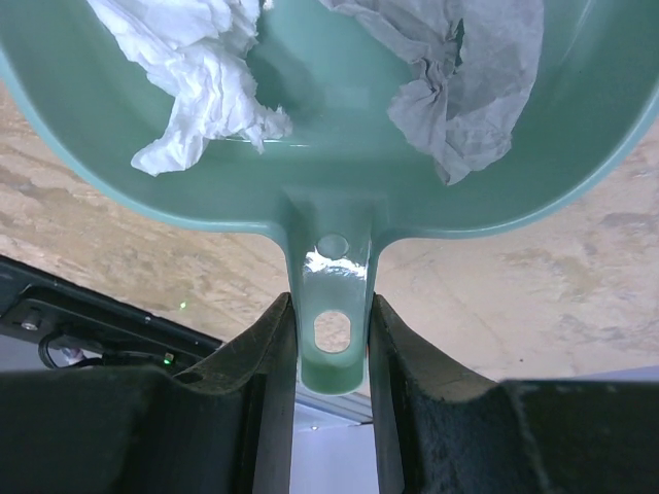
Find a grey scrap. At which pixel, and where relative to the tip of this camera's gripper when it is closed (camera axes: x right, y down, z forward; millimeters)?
(469, 72), offset (32, -59, -57)

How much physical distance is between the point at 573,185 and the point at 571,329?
0.199m

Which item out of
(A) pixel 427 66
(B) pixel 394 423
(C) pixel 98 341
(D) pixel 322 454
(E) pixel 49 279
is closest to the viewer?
(B) pixel 394 423

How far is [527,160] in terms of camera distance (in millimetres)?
110

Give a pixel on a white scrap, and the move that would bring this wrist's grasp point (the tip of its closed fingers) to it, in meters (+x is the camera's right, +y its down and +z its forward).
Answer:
(197, 57), offset (-0.029, -0.061, -0.061)

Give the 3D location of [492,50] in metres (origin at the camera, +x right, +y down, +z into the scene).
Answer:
(0.034, -0.045, 0.089)

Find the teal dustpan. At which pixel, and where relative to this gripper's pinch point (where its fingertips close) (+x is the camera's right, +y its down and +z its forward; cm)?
[339,184], offset (0.2, -3.8, -3.2)

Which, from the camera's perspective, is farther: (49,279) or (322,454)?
(322,454)

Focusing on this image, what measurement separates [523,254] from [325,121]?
12.2 centimetres

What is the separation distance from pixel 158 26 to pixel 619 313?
0.870 ft

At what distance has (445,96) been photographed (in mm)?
94

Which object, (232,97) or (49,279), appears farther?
(49,279)

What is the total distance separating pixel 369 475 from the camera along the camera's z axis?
1.570 feet

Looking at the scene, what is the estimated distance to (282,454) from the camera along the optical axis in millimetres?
88

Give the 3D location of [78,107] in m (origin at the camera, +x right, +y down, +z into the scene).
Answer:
(-0.063, -0.036, 0.098)

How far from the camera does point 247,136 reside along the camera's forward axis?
9.9 centimetres

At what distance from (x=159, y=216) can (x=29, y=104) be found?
1.39 inches

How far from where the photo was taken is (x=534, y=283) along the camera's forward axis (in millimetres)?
212

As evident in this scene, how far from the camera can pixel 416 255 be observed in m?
0.199

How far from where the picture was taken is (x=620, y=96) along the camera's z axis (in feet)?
0.291
